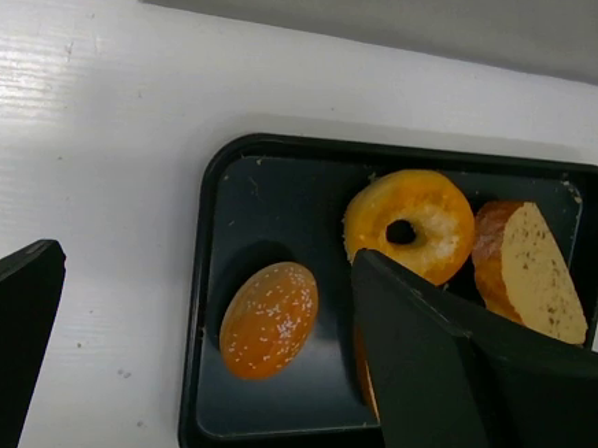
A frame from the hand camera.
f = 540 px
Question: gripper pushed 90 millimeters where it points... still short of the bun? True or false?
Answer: False

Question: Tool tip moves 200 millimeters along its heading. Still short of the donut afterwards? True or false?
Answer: False

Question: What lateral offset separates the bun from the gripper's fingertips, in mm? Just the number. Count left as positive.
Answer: -33

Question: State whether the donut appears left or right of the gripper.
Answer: right

